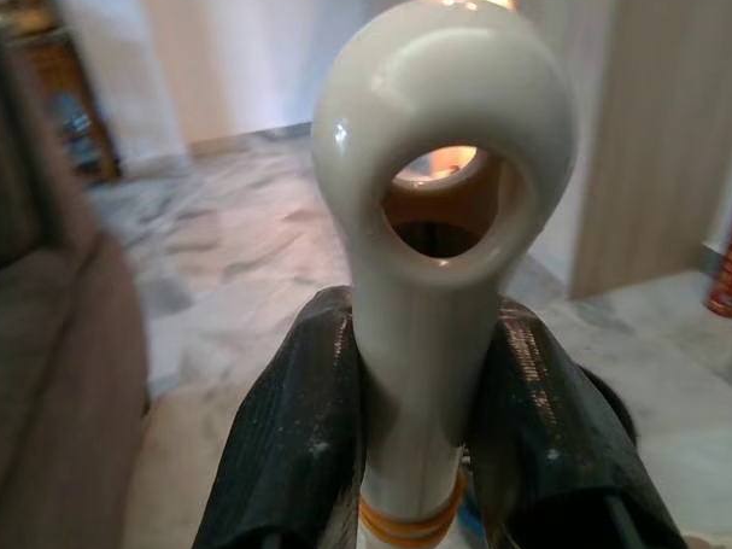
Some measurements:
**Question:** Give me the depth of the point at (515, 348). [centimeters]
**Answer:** 7.0 cm

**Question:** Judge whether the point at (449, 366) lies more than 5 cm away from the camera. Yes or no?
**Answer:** Yes

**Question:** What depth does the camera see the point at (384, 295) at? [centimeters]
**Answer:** 6.1 cm

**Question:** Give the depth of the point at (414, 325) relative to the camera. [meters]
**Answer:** 0.062 m

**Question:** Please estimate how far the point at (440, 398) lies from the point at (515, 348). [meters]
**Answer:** 0.013 m

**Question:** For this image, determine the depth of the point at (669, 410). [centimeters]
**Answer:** 100.4 cm

